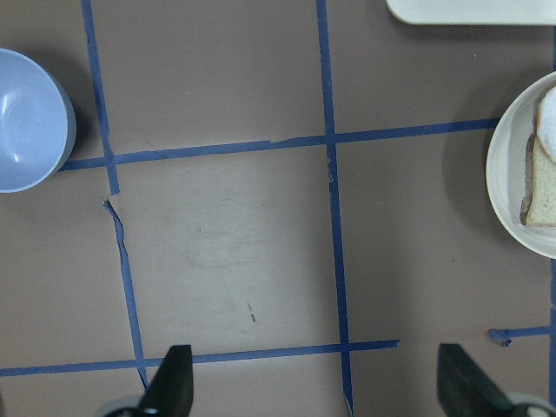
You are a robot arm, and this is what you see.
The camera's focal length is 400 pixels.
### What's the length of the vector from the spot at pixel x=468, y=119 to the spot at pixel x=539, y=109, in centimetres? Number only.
6.6

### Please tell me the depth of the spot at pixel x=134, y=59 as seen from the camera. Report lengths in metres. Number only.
0.423

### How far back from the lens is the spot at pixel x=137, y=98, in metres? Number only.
0.429

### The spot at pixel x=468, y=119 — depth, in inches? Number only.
16.8

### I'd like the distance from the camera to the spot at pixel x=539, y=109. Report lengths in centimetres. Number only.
40.3

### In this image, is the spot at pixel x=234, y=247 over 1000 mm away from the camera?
no

